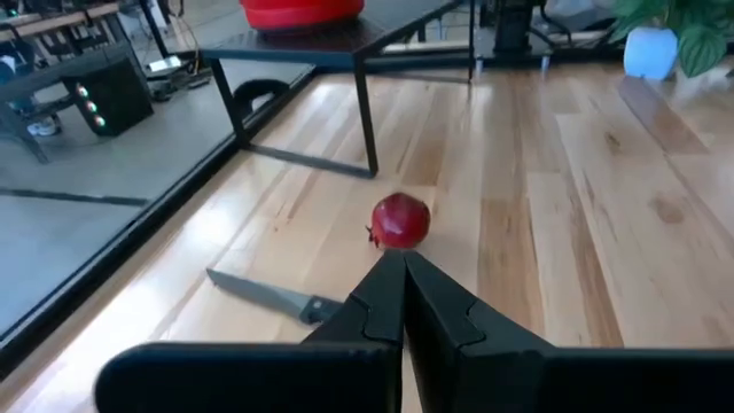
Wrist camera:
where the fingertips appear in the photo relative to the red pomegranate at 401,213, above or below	below
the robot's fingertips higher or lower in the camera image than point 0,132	lower
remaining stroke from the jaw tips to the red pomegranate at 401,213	0.178 m
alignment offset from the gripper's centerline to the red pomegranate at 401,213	right by 0.015 m / down by 0.048 m
